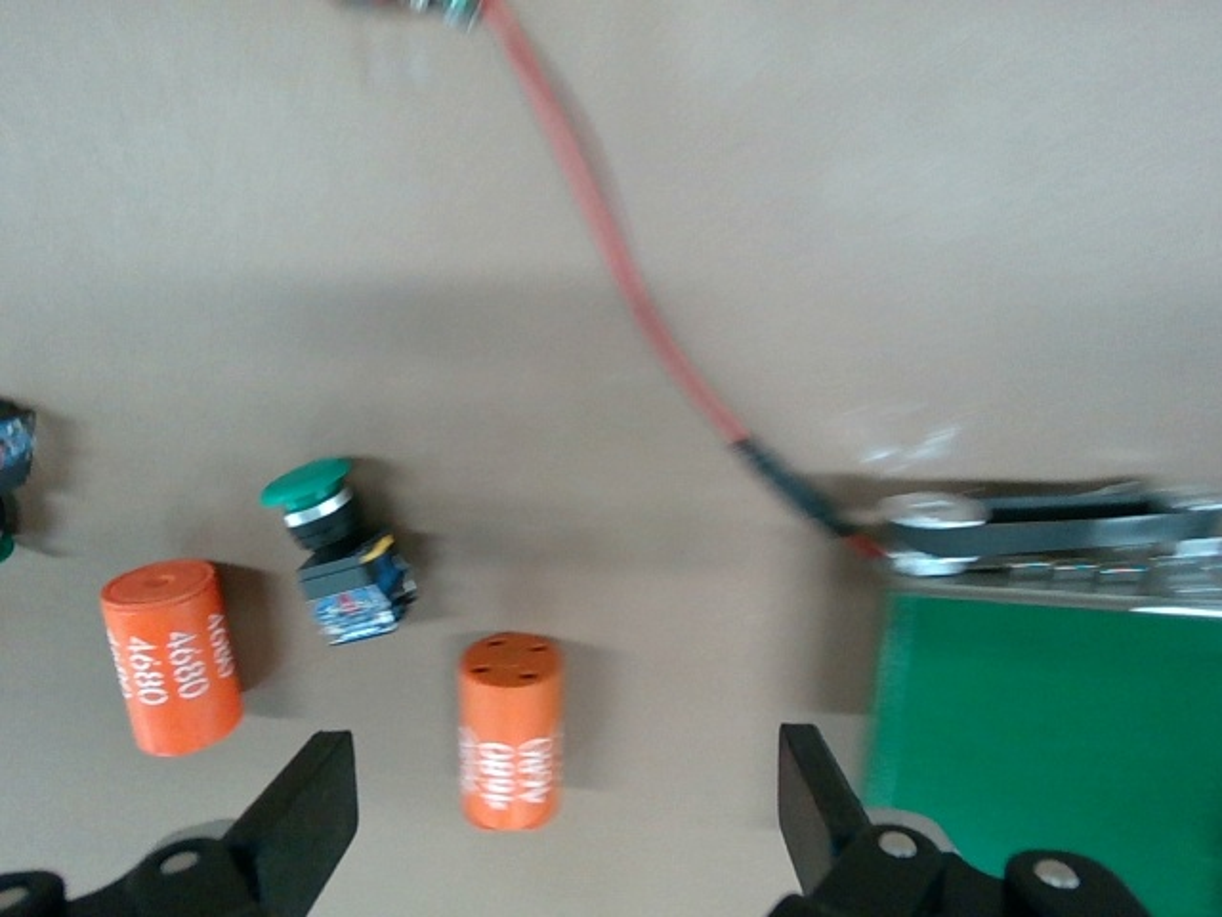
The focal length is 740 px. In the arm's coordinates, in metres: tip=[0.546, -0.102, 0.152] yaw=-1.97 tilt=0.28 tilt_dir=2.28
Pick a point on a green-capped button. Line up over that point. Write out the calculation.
Green-capped button: pixel (308, 486)
Where the gripper would land: (640, 484)
Gap right in the picture ≈ -0.137 m
Gap up in the picture ≈ 0.006 m
Picture right, in the arm's axes = (cos(yaw), sin(yaw)) = (cos(-1.97), sin(-1.97)) = (-0.389, -0.921)
Picture up, in the arm's axes = (-sin(yaw), cos(yaw)) = (0.921, -0.389)
Move = gap right × picture right + gap up × picture up = -0.137 × (-0.389, -0.921) + 0.006 × (0.921, -0.389) = (0.059, 0.124) m
New position = tip + move = (0.546, -0.102) + (0.059, 0.124) = (0.605, 0.022) m
Length of the move = √(0.059² + 0.124²) = 0.137 m
Lined up before moving (within 0.02 m)? 0.137 ≥ 0.02, so no
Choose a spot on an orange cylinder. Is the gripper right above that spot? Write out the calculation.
Orange cylinder: pixel (163, 610)
Where the gripper would land: (640, 484)
Gap right in the picture ≈ -0.207 m
Gap up in the picture ≈ -0.049 m
Picture right, in the arm's axes = (cos(yaw), sin(yaw)) = (cos(-1.97), sin(-1.97)) = (-0.389, -0.921)
Picture up, in the arm's axes = (-sin(yaw), cos(yaw)) = (0.921, -0.389)
Move = gap right × picture right + gap up × picture up = -0.207 × (-0.389, -0.921) + (-0.049) × (0.921, -0.389) = (0.035, 0.210) m
New position = tip + move = (0.546, -0.102) + (0.035, 0.210) = (0.581, 0.108) m
Length of the move = √(0.035² + 0.210²) = 0.213 m
Lined up (within 0.02 m)? 0.213 ≥ 0.02, so no
